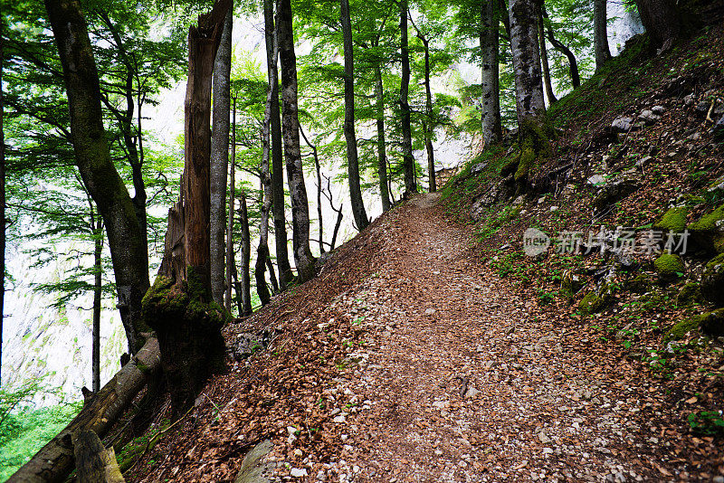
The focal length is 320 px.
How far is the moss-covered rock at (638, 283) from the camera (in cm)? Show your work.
Edge pixels: (626, 284), (650, 284)
Physical size ≈ 28.6 cm
Size in pixels = 650 − 626 = 24 px
Depth = focal length × physical size ÷ size in pixels = 320 × 28.6 ÷ 24 = 381.3 cm
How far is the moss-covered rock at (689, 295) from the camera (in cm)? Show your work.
Edge pixels: (677, 295), (701, 295)
Physical size ≈ 24.9 cm
Size in pixels = 701 − 677 = 24 px
Depth = focal length × physical size ÷ size in pixels = 320 × 24.9 ÷ 24 = 332.0 cm
